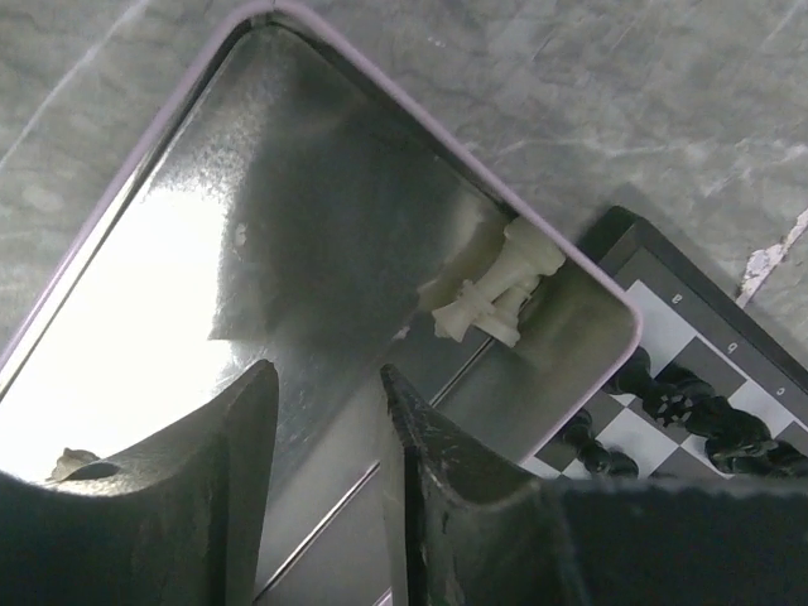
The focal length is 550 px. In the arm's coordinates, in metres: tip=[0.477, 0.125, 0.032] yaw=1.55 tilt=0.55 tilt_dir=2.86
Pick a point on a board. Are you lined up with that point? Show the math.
Board: pixel (705, 337)
Where the gripper would land: (318, 338)
Offset right in the picture ≈ 0.124 m
Offset up in the picture ≈ 0.000 m
Picture right, in the arm's axes = (cos(yaw), sin(yaw)) = (cos(1.55), sin(1.55)) = (0.021, 1.000)
Picture up, in the arm's axes = (-sin(yaw), cos(yaw)) = (-1.000, 0.021)
Move = offset right × picture right + offset up × picture up = 0.124 × (0.021, 1.000) + 0.000 × (-1.000, 0.021) = (0.003, 0.124) m
Goal = tip + move = (0.477, 0.125) + (0.003, 0.124) = (0.480, 0.249) m
Distance to move = √(0.003² + 0.124²) = 0.124 m
Lined up (within 0.02 m)? 0.124 ≥ 0.02, so no
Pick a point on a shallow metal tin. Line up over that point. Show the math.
Shallow metal tin: pixel (299, 217)
Where the gripper would land: (318, 338)
Offset right in the picture ≈ -0.005 m
Offset up in the picture ≈ 0.038 m
Picture right, in the arm's axes = (cos(yaw), sin(yaw)) = (cos(1.55), sin(1.55)) = (0.021, 1.000)
Picture up, in the arm's axes = (-sin(yaw), cos(yaw)) = (-1.000, 0.021)
Move = offset right × picture right + offset up × picture up = -0.005 × (0.021, 1.000) + 0.038 × (-1.000, 0.021) = (-0.038, -0.004) m
Goal = tip + move = (0.477, 0.125) + (-0.038, -0.004) = (0.439, 0.121) m
Distance to move = √((-0.038)² + (-0.004)²) = 0.038 m
Lined up before the move (within 0.02 m)? 0.038 ≥ 0.02, so no
